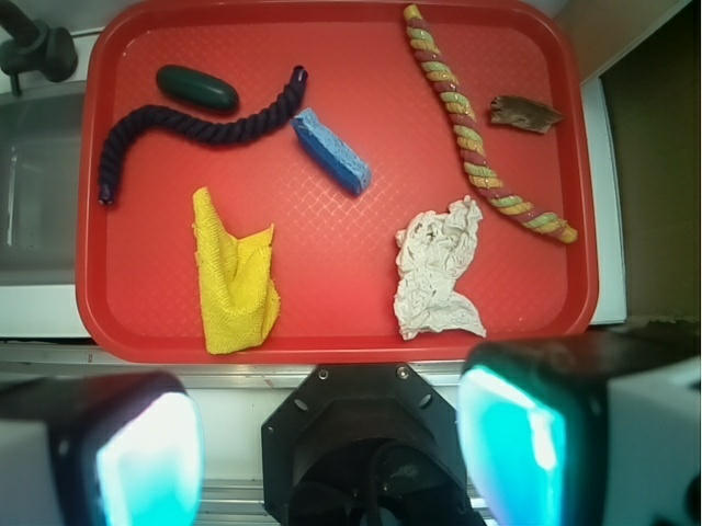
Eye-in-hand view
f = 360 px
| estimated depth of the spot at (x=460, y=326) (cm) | 26.7 |
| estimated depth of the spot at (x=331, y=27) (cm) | 30.2 |
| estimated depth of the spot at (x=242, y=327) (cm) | 25.7 |
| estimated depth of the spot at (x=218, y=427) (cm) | 28.2 |
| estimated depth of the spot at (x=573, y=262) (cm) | 28.9 |
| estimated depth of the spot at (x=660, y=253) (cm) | 26.6 |
